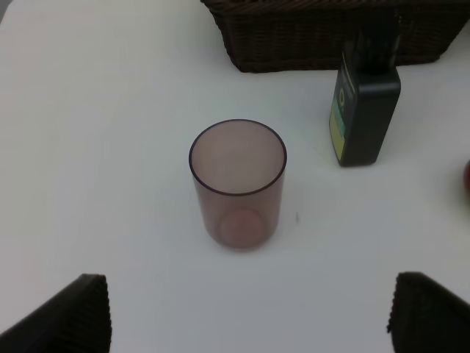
The cup @ 239,199 lies at roughly 31.4 centimetres from the camera.
